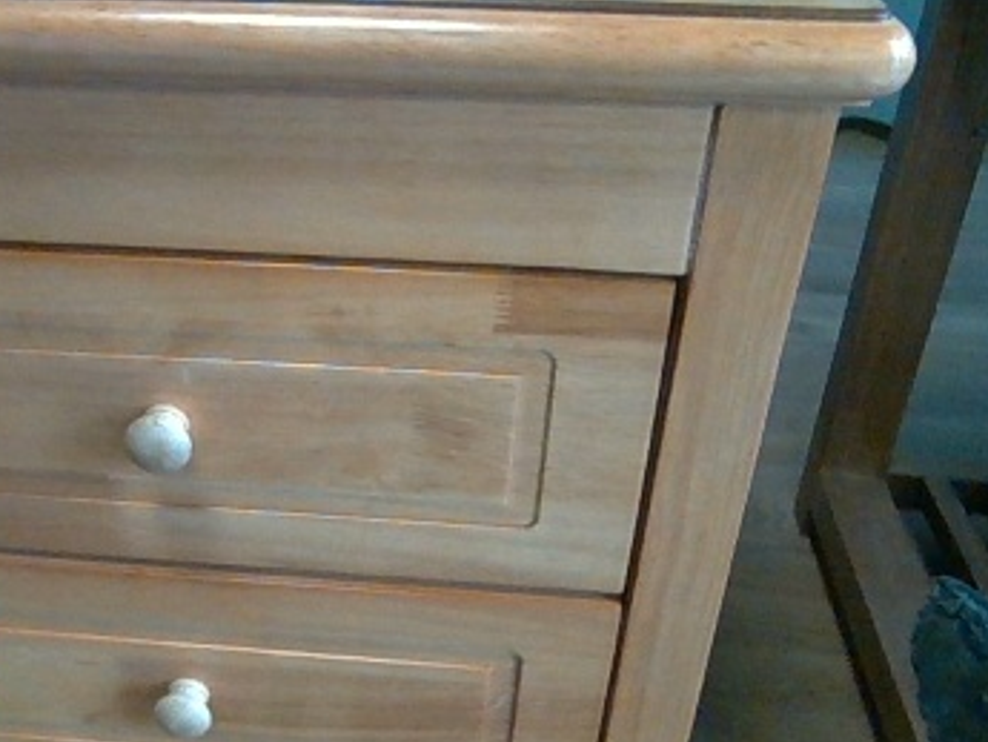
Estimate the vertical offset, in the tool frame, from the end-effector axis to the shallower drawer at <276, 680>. down: 32 cm
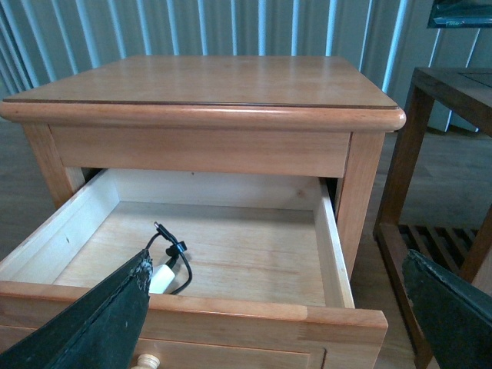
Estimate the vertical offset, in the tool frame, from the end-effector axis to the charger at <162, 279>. down: 21 cm
